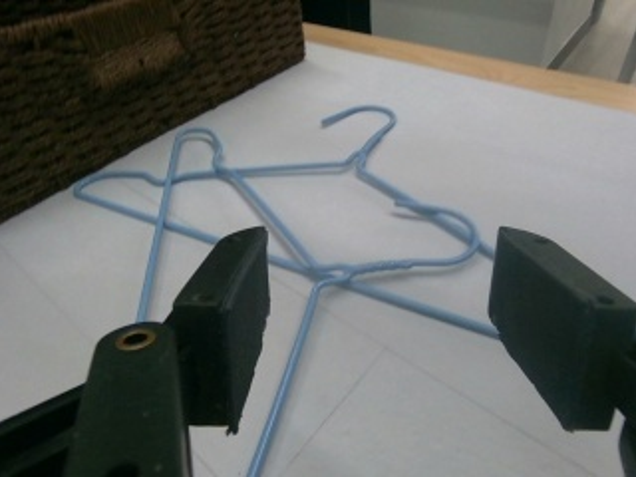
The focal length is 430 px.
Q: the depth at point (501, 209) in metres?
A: 0.276
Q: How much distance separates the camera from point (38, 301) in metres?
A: 0.268
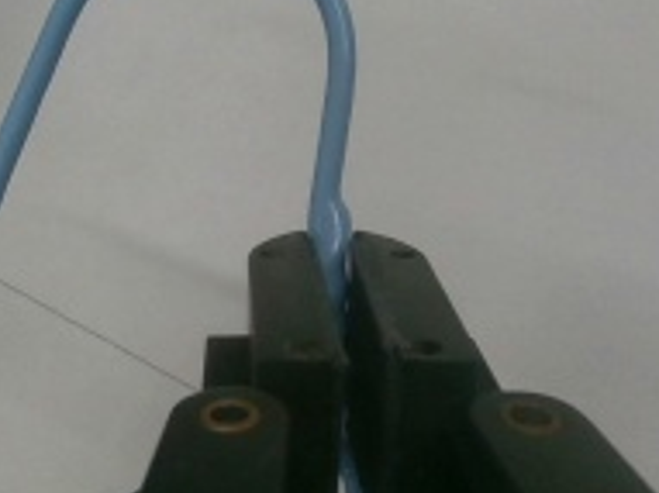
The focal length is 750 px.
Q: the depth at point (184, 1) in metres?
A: 0.235
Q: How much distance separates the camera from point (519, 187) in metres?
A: 0.192
